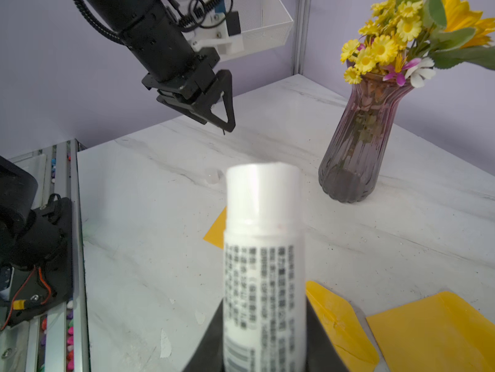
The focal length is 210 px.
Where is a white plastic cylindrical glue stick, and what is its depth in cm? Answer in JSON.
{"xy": [264, 335], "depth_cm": 5.3}
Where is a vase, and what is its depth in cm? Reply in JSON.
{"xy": [351, 161], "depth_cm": 33.3}
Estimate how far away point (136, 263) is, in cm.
32.4
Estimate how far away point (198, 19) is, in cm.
24.9
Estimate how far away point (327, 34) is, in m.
0.644
